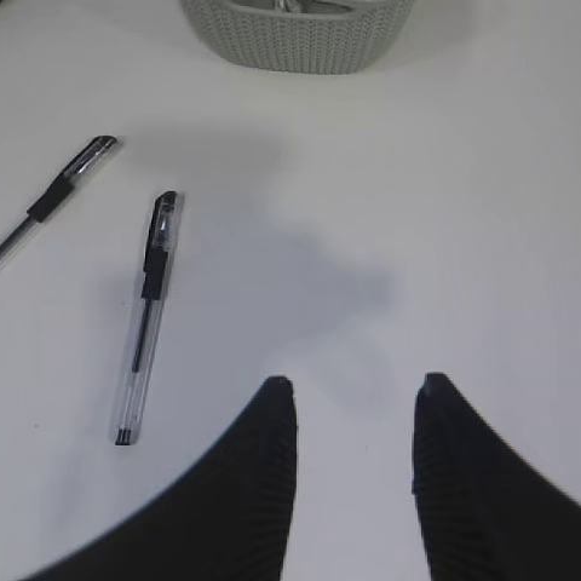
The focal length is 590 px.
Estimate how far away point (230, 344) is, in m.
0.352
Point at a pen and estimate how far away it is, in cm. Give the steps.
Position in the image: (164, 229)
Opposite edges: (123, 444), (171, 191)
Apparent size = sqrt((171 - 123)^2 + (444 - 191)^2) = 258 px
Real size: about 14.9 cm
Distance from the camera = focal length * real size / apparent size = 590 * 14.9 / 258 = 34.1 cm
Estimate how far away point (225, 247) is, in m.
0.367
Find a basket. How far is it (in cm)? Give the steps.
Position in the image: (335, 39)
Opposite edges: (200, 37), (395, 37)
Apparent size = 395 - 200 = 195 px
Real size: about 12.0 cm
Distance from the camera = focal length * real size / apparent size = 590 * 12.0 / 195 = 36.3 cm
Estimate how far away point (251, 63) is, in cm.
39.0
